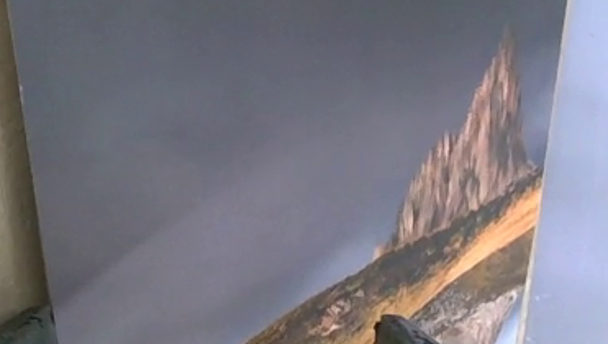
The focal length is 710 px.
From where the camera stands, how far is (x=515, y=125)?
34.1 centimetres

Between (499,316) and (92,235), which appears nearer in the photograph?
(92,235)

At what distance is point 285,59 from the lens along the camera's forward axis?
0.628ft

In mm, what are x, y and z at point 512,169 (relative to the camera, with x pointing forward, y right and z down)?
(353, 101, -1)

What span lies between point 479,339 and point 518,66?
0.464 feet

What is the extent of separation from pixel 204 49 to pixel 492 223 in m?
0.218

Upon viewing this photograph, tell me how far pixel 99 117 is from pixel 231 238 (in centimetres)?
5.8

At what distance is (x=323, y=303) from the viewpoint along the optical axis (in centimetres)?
23.5

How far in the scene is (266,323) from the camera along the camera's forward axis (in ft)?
0.686

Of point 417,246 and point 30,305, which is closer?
point 30,305

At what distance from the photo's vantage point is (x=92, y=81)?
0.465 ft

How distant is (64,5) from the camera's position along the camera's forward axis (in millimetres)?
133

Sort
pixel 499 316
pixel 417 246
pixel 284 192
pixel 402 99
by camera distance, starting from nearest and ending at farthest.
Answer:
1. pixel 284 192
2. pixel 402 99
3. pixel 417 246
4. pixel 499 316

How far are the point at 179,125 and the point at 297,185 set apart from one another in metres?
0.053

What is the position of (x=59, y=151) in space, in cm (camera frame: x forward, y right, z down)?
(13.8, -4.9, -0.4)

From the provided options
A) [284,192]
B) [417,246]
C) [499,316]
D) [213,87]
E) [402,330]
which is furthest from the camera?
[499,316]

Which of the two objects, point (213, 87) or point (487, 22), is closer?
point (213, 87)

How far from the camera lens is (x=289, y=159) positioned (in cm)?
20.2

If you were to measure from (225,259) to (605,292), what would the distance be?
385 mm

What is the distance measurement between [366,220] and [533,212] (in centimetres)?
17.8

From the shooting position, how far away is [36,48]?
130mm

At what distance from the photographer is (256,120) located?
0.611ft

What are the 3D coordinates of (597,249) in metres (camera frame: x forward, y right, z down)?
(0.486, 0.197, 0.053)
